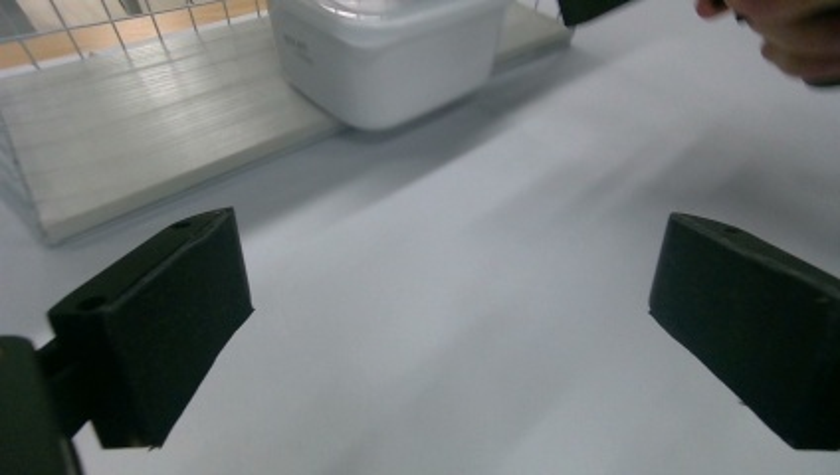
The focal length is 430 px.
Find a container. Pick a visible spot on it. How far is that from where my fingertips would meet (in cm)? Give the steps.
Where the fingertips would meet: at (458, 245), depth ≈ 11.2 cm
Container: at (383, 58), depth ≈ 21.5 cm
Forward = object depth - fingertip depth = 21.5 - 11.2 = 10.3 cm
Right of the fingertips ≈ -2.8 cm
Down from the fingertips ≈ -9.2 cm
Total distance = √(forward² + right² + down²) = √(10.3² + (-2.8)² + (-9.2)²) = 14.1 cm
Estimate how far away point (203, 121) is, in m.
0.244
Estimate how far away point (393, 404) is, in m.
0.160
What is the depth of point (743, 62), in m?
0.380
